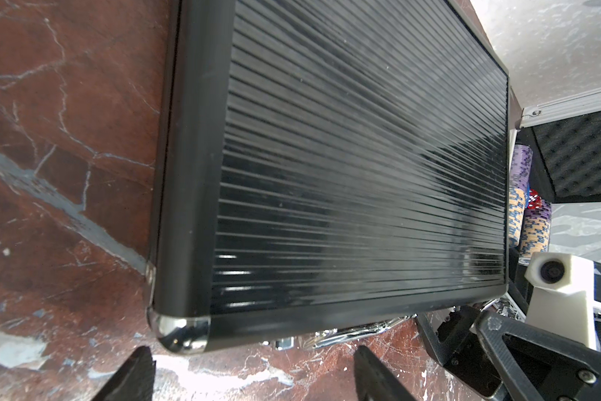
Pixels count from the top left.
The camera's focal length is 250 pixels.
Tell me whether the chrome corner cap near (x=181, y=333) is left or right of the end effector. Left.
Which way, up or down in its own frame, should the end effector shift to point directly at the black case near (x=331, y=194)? Up.
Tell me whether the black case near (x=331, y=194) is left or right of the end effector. Right.
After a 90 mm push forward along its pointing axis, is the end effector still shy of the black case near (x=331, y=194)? No.
